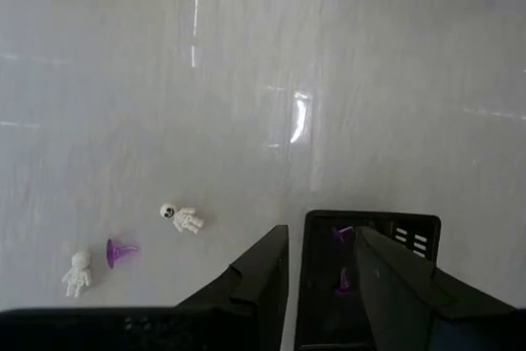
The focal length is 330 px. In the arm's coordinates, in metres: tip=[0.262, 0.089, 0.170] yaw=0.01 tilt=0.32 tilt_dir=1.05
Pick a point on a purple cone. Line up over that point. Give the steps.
Purple cone: at (119, 250)
Going straight down, the gripper lands at: (273, 190)
Offset right in the image ≈ -0.126 m
Offset up in the image ≈ -0.047 m
Image right, in the arm's axes = (cos(yaw), sin(yaw)) = (cos(0.01), sin(0.01)) = (1.000, 0.010)
Image up, in the arm's axes = (-sin(yaw), cos(yaw)) = (-0.010, 1.000)
Move = offset right · image right + offset up · image up = -0.126 · (1.000, 0.010) + (-0.047) · (-0.010, 1.000) = (-0.126, -0.048) m
New position = tip + move = (0.262, 0.089) + (-0.126, -0.048) = (0.136, 0.041) m
Length of the move = √((-0.126)² + (-0.048)²) = 0.135 m
Already lined up (within 0.02 m)? 0.135 ≥ 0.02, so no
